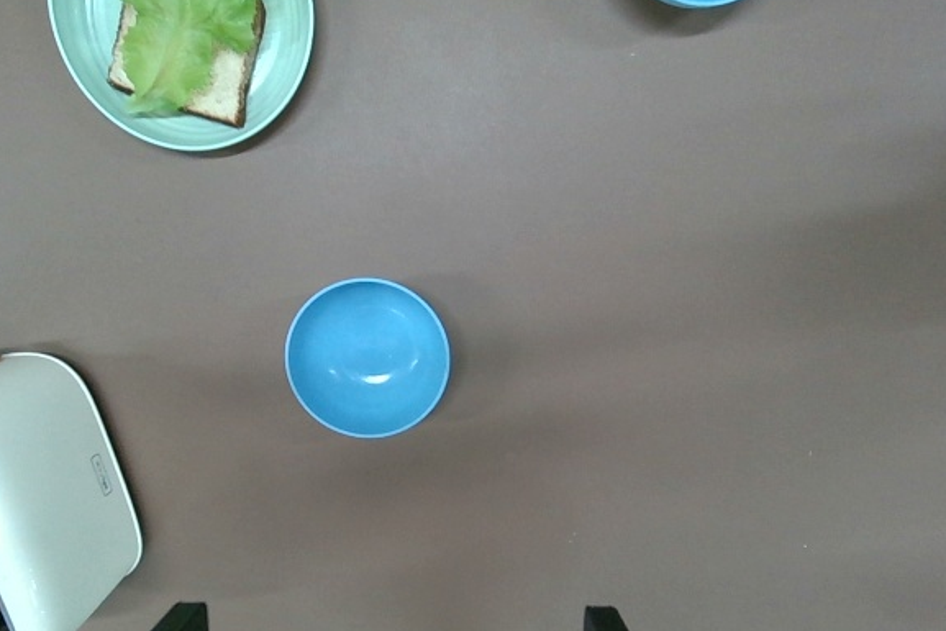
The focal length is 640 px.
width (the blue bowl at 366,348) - 13 cm.
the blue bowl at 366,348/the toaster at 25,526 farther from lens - The blue bowl.
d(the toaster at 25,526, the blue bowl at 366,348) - 29 cm.
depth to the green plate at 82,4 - 49 cm.
